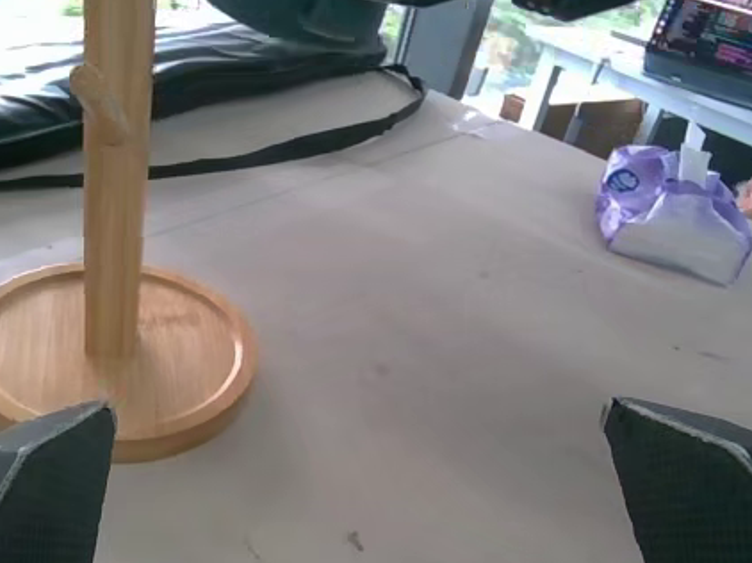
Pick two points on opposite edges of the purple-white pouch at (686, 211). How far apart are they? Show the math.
Physical size ≈ 10.6 cm
Edges: (602, 185), (750, 231)
Apparent size = √((750 − 602)² + (231 − 185)²) = 155 px
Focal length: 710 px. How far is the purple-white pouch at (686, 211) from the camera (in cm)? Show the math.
Distance = focal length × physical size ÷ apparent size = 710 × 10.6 ÷ 155 = 48.6 cm
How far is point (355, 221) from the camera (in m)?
0.459
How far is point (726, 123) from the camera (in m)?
1.207
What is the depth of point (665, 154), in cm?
51.9
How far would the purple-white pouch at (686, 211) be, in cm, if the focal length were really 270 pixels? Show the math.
Distance = focal length × physical size ÷ apparent size = 270 × 10.6 ÷ 155 = 18.5 cm
